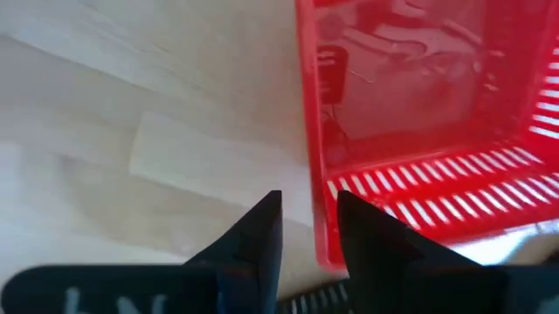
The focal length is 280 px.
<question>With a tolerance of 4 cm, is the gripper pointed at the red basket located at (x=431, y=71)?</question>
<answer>nope</answer>
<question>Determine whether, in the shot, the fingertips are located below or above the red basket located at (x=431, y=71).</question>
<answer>below</answer>
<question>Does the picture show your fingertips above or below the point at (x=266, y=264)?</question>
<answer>above</answer>
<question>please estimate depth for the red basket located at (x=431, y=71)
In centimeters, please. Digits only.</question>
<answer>14.0</answer>
